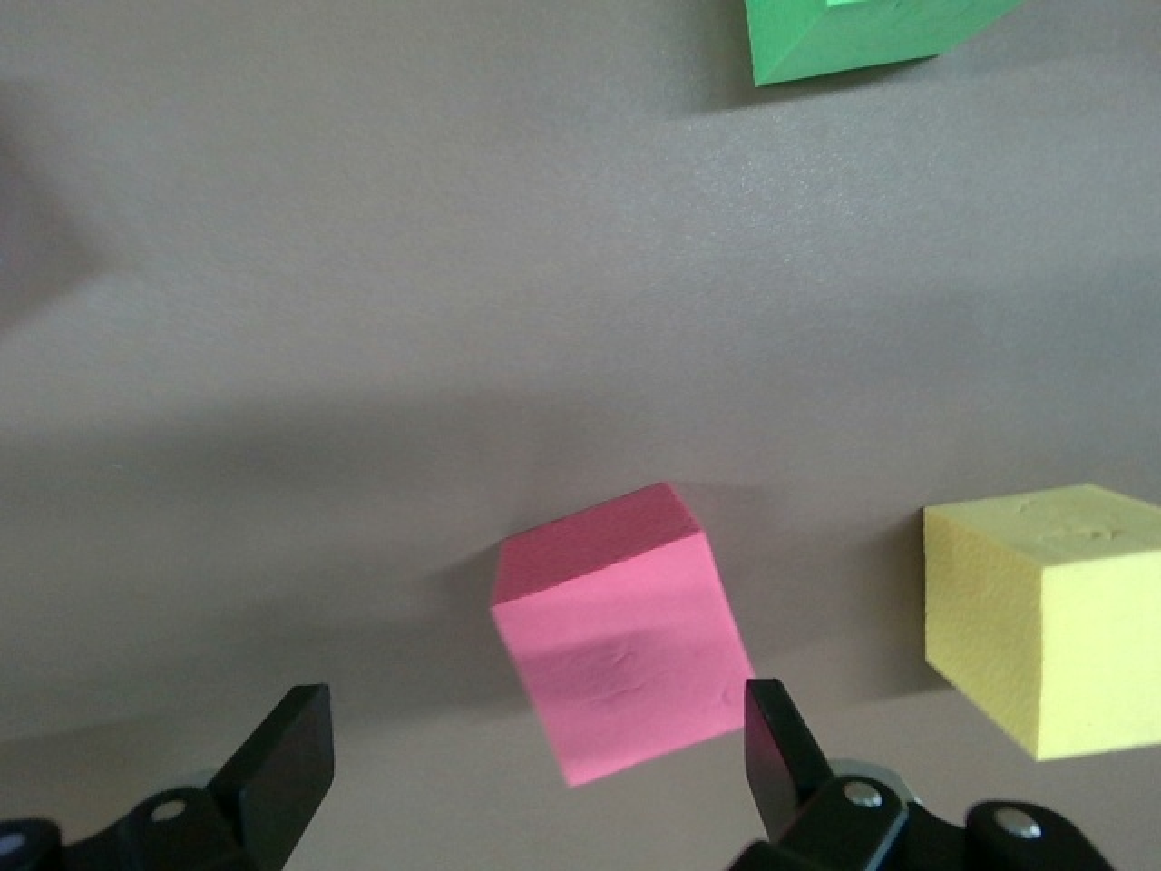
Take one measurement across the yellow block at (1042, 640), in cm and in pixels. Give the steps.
Physical span ~ 9.1 cm
Opposite edges: (1042, 490), (1042, 761)
Apparent span = 761 - 490 = 271 px
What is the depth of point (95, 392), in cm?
22.6
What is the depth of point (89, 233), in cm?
21.7
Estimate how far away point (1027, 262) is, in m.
0.233
